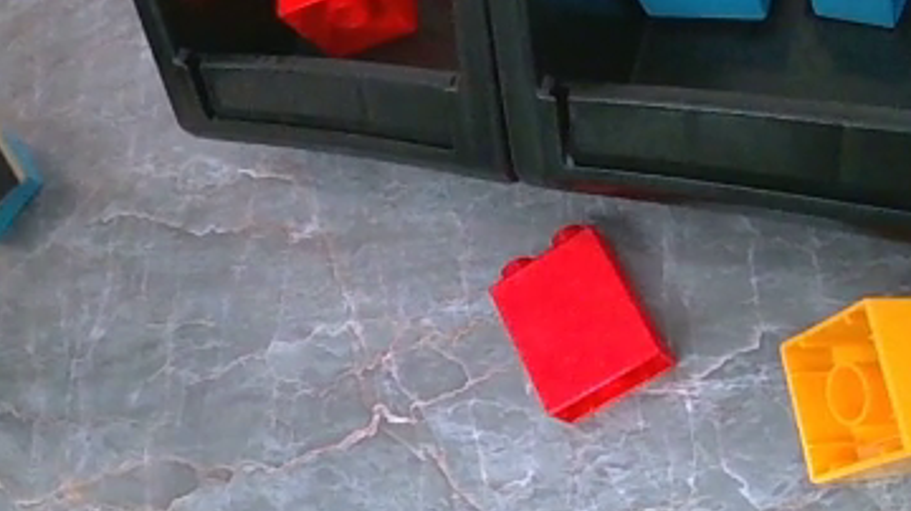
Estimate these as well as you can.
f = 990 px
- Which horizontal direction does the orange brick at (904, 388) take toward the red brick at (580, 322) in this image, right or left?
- left
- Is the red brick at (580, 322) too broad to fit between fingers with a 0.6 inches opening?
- yes
